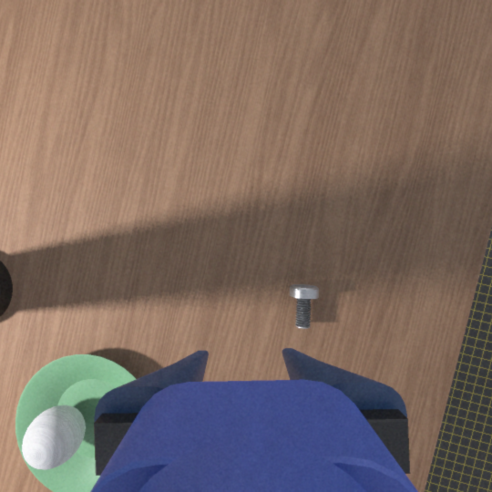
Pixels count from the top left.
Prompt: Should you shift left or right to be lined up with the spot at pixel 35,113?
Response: Left.

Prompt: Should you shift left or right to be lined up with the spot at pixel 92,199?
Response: Left.

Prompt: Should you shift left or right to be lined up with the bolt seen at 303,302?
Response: Right.

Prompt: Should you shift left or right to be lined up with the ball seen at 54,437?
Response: Left.

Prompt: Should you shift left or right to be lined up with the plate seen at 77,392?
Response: Left.

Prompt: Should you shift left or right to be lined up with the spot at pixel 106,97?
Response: Left.

